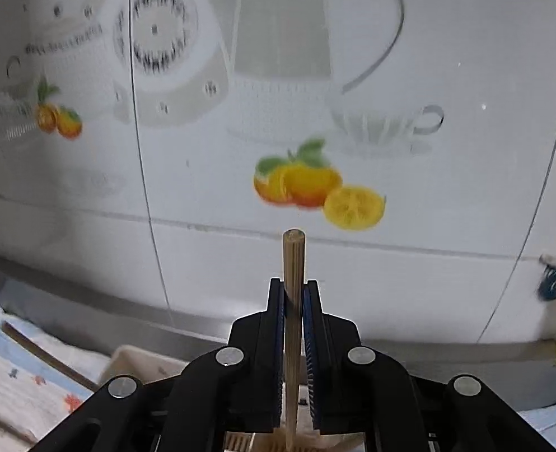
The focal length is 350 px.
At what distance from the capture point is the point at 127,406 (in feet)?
0.222

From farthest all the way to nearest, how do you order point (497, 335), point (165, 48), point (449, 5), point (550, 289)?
point (497, 335), point (550, 289), point (165, 48), point (449, 5)

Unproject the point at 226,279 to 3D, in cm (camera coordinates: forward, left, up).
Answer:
(31.9, 4.8, -5.1)

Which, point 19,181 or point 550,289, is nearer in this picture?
point 550,289

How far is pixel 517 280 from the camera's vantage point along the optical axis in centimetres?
26.1

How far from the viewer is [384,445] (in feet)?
0.181

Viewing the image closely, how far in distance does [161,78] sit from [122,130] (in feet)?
0.197

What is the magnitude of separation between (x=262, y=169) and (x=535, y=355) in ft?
1.145

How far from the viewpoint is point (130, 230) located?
0.314 m

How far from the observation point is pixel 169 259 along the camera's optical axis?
321 millimetres

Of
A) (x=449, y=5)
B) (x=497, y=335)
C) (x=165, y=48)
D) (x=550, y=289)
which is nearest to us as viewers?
(x=449, y=5)

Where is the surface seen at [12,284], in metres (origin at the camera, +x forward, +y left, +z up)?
(0.385, 0.385, -0.092)

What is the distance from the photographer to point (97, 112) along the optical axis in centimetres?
25.6

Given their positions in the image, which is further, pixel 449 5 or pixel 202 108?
pixel 202 108

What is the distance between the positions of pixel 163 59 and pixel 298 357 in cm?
21.9

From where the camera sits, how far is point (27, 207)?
335 mm

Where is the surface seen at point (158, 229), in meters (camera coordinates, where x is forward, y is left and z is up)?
(0.305, 0.111, -0.005)

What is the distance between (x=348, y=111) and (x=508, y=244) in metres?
0.177

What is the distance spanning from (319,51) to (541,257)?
0.258m

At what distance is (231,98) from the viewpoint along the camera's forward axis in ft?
0.758

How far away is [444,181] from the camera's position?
0.231 m

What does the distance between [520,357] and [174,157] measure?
15.61 inches
